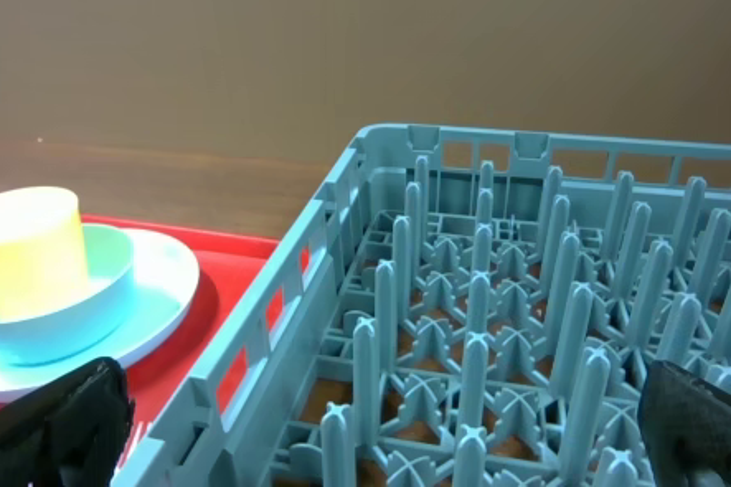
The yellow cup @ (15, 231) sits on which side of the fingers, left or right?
left

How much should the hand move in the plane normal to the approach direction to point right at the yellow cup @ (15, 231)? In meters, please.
0.228 m left, 0.089 m down

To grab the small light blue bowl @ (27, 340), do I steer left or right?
left

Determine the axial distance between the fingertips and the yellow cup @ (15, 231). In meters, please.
0.213 m

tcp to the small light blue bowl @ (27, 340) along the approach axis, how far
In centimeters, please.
17.8 cm

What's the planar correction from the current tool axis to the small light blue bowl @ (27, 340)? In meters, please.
0.214 m left, 0.144 m down

